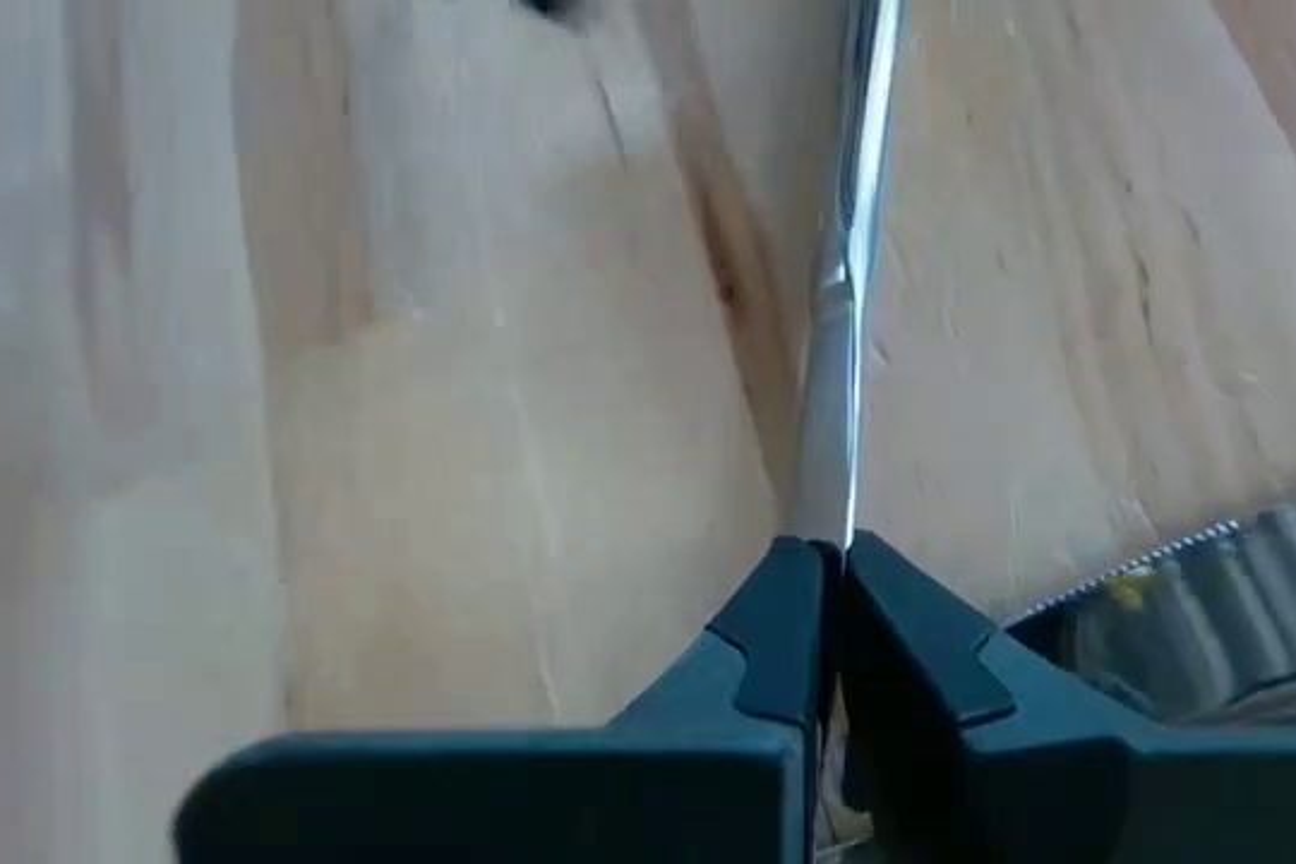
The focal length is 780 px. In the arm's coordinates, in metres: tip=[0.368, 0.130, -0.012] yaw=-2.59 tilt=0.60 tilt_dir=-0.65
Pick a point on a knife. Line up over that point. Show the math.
Knife: at (829, 481)
Where the gripper would land: (833, 566)
Offset right in the picture ≈ 0.001 m
Offset up in the picture ≈ 0.013 m
Picture right, in the arm's axes = (cos(yaw), sin(yaw)) = (cos(-2.59), sin(-2.59)) = (-0.852, -0.524)
Picture up, in the arm's axes = (-sin(yaw), cos(yaw)) = (0.524, -0.852)
Move = offset right × picture right + offset up × picture up = 0.001 × (-0.852, -0.524) + 0.013 × (0.524, -0.852) = (0.006, -0.012) m
Goal = tip + move = (0.368, 0.130) + (0.006, -0.012) = (0.374, 0.118) m
Length of the move = √(0.006² + (-0.012)²) = 0.013 m
Lined up already (within 0.02 m)? 0.013 < 0.02, so yes
